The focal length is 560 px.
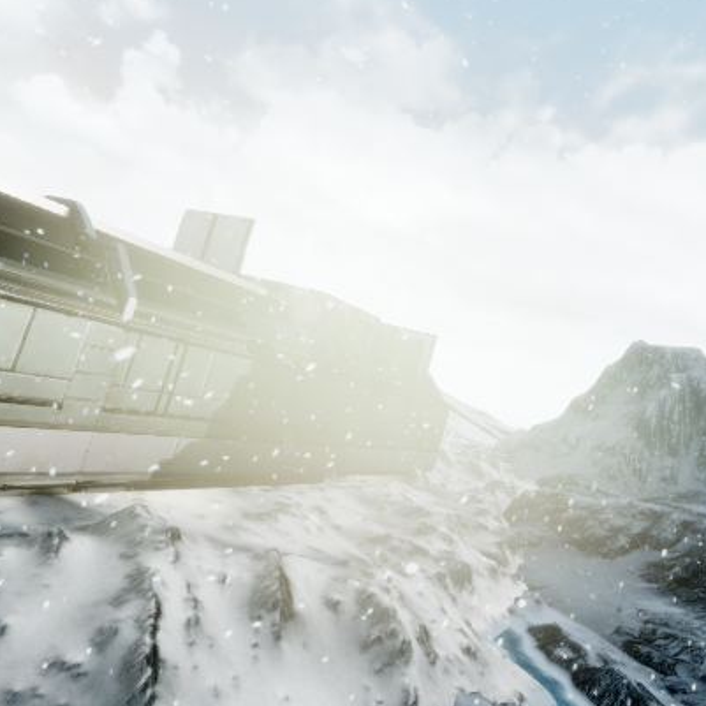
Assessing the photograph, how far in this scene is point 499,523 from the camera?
17750 mm

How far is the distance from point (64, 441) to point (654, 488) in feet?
97.5

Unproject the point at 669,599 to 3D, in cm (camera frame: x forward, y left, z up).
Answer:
(1444, -805, -618)

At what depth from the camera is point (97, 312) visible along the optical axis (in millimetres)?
9631

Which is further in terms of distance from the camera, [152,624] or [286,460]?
[286,460]

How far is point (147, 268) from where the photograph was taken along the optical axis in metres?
12.4

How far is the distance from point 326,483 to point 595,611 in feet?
24.1

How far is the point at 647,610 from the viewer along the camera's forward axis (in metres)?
13.8

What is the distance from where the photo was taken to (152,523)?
27.4ft

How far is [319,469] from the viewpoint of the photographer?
15515 mm

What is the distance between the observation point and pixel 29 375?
873cm

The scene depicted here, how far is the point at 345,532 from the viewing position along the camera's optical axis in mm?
12855

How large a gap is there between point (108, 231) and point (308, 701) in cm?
980

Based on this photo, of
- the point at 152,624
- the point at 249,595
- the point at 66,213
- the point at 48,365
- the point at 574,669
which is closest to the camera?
the point at 152,624

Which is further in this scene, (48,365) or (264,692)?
(48,365)

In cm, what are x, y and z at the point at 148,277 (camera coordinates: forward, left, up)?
(1123, 397, 152)

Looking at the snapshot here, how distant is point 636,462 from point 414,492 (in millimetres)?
18339

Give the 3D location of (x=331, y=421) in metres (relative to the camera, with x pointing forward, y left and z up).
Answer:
(15.46, 0.52, -1.80)

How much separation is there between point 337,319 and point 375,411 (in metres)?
3.13

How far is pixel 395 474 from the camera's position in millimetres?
19239

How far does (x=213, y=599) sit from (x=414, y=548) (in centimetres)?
564

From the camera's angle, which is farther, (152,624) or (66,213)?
(66,213)

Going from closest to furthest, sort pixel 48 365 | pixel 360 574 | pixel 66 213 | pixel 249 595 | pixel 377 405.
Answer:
pixel 249 595 → pixel 48 365 → pixel 360 574 → pixel 66 213 → pixel 377 405
